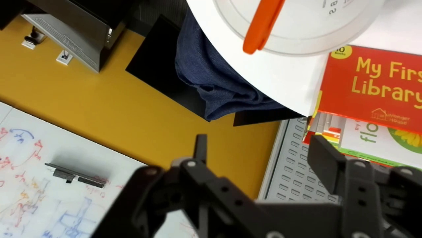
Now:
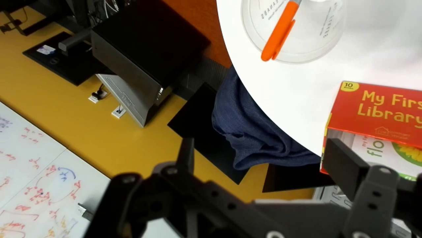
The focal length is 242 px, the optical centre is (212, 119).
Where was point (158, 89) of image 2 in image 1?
[107, 30]
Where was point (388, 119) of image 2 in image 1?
[385, 97]
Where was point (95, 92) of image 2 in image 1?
[28, 35]
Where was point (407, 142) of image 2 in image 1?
[406, 128]
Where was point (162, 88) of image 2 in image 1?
[111, 29]
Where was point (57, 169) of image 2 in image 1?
[9, 131]
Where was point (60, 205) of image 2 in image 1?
[25, 168]
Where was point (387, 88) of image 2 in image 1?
[384, 53]
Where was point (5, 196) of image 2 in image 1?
out of view
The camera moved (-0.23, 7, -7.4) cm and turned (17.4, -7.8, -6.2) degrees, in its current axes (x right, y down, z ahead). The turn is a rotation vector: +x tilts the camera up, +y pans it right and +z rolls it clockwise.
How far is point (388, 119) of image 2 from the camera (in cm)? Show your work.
Match in image 1: (385, 97)
Lens distortion: small
With the camera's turn undone = (385, 97) rotated by (-17.4, 7.8, 6.2) degrees = (445, 197)
Disparity in y = 197 − 119 = 78 px
Pixels from centre = 197 − 119 = 78 px
Depth = (focal length × move down − pixels from centre × move ahead) / disparity = (242 × 7 − 78 × (-7.4)) / 78 = (1694 − (-577.2)) / 78 = 2271.2 / 78 = 29.1 cm
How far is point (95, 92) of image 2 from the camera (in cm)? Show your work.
Match in image 1: (28, 35)
Lens distortion: small
With the camera's turn undone = (28, 35) rotated by (-17.4, 7.8, 6.2) degrees = (89, 100)
Disparity in y = 100 − 92 = 8 px, too small to triangulate
Estimated depth ≈ 180.6 cm
